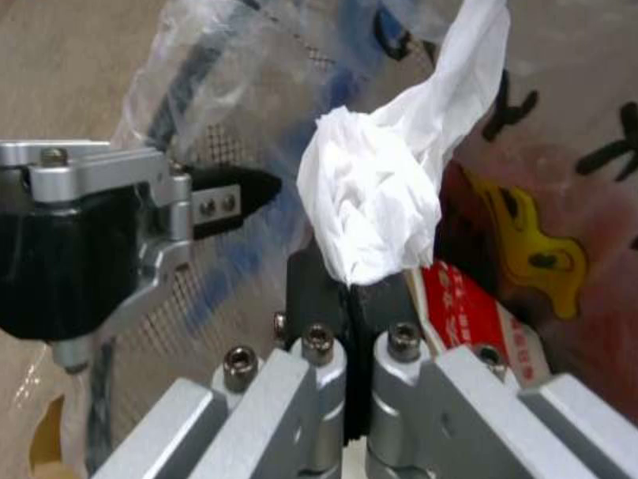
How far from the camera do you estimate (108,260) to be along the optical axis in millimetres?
117

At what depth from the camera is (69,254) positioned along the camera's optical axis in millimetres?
102

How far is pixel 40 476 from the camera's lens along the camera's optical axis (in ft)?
1.389

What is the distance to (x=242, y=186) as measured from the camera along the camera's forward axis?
181mm

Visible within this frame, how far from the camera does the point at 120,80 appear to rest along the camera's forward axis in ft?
2.683

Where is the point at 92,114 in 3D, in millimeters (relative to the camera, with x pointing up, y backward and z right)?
(197, -783, -474)

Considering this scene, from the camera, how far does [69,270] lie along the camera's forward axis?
0.103 m

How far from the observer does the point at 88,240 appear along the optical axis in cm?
10.7

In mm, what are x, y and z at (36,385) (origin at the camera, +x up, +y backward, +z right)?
(-160, -540, -414)

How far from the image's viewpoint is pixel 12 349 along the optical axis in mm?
570
